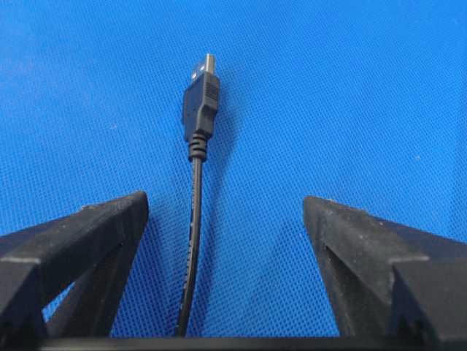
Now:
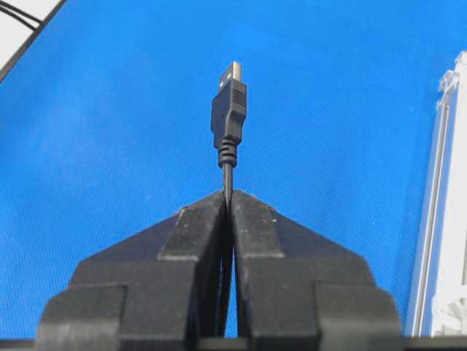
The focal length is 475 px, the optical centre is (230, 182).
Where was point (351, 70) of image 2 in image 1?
out of view
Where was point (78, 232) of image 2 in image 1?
[16, 173]
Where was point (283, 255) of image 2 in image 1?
on the gripper
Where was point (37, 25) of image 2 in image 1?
out of view
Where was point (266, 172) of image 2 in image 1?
[273, 97]
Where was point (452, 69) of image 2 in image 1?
out of view
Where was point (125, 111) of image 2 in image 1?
[86, 24]
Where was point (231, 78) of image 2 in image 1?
moved
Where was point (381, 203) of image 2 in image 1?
[426, 133]
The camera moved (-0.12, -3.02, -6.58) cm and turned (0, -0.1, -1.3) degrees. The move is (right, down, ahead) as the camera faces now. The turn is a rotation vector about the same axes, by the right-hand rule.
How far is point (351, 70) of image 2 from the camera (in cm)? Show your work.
Match in image 1: out of view, so can't triangulate
Depth: about 30.9 cm
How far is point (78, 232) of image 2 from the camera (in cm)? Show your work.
Match in image 1: (16, 173)
Lens distortion: small
Without the rotation = (16, 173) rotated by (0, 0.1, 1.3) degrees = (17, 168)
Shift in y = 168 - 232 = -64 px
Pixels from centre = 168 - 182 = -14 px
Depth = (focal length * move down - pixels from centre * move ahead) / shift = (475 * (-3.02) - (-14) * (-6.58)) / (-64) = (-1434.5 - 92.12) / (-64) = -1526.62 / (-64) = 23.9 cm
